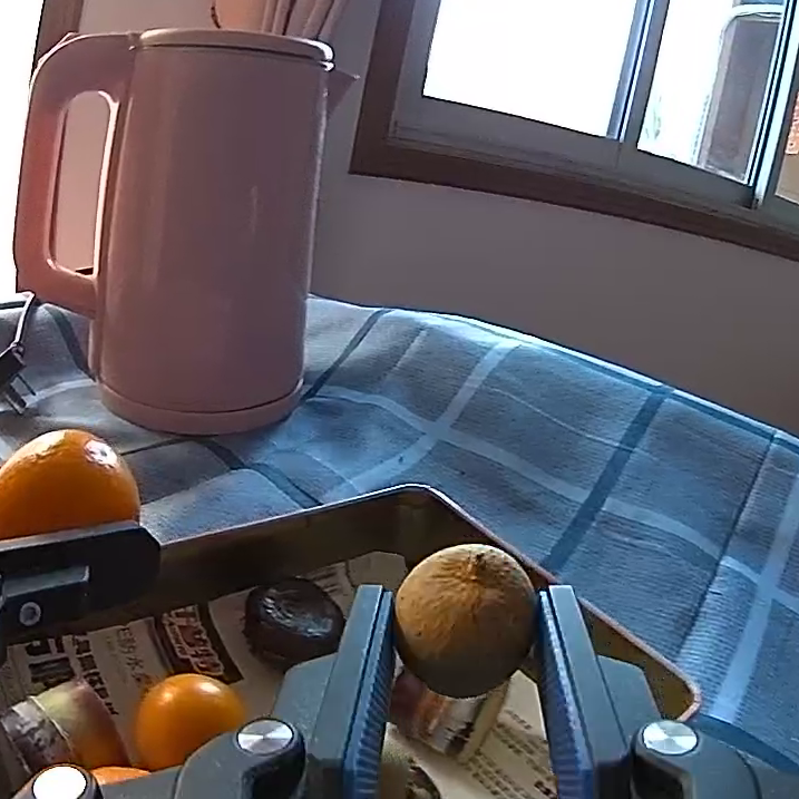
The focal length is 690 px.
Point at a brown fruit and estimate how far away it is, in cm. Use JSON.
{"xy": [465, 609], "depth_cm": 10.6}
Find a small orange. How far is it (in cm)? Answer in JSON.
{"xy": [69, 478], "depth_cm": 13.1}
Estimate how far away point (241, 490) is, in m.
0.32
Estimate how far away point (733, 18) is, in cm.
138.3
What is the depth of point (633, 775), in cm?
7.4
